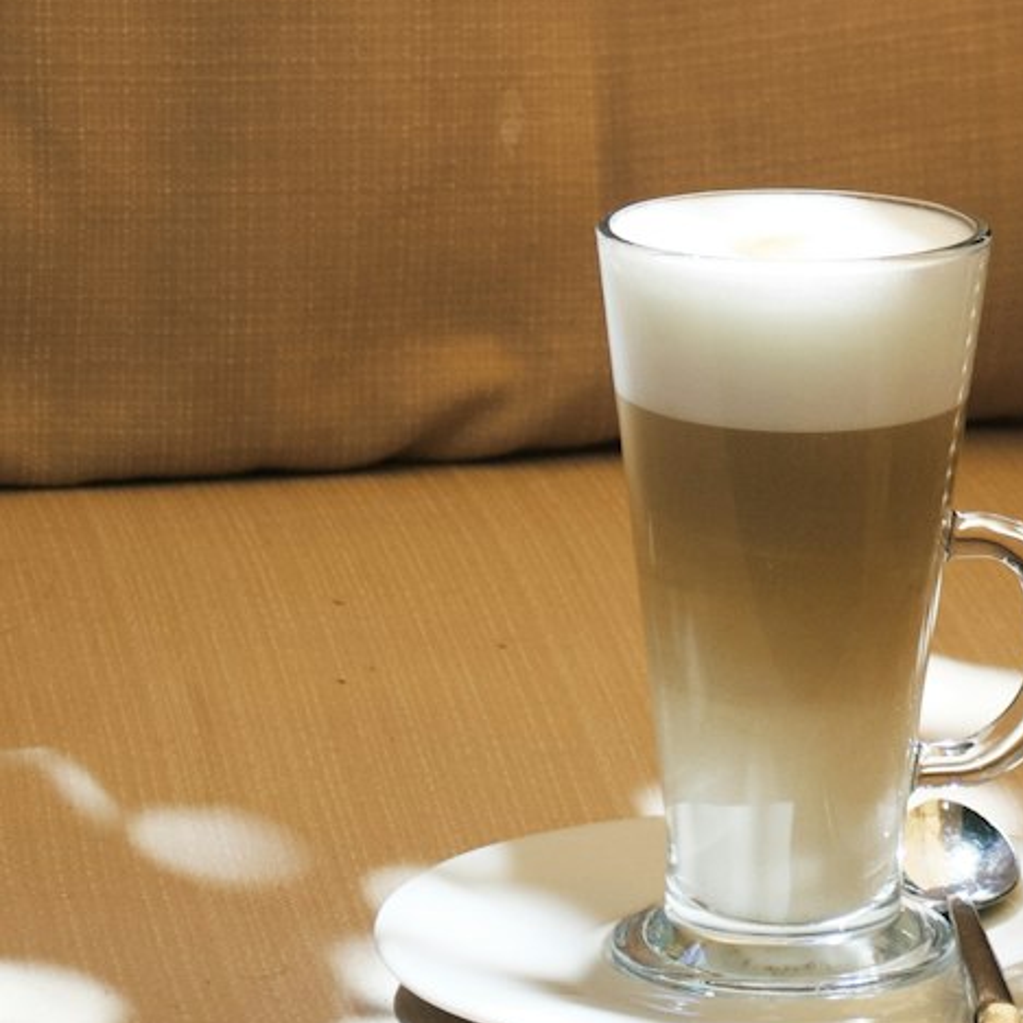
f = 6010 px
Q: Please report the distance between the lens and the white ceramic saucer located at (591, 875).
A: The camera is 1182 mm from the white ceramic saucer located at (591, 875).
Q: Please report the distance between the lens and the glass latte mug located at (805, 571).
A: The camera is 1130 mm from the glass latte mug located at (805, 571).
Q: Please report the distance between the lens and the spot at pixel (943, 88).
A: The camera is 1497 mm from the spot at pixel (943, 88).
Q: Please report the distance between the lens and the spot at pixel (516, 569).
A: The camera is 1383 mm from the spot at pixel (516, 569).
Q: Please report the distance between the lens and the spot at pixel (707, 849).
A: The camera is 1144 mm from the spot at pixel (707, 849).
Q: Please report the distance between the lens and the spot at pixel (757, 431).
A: The camera is 1122 mm from the spot at pixel (757, 431).
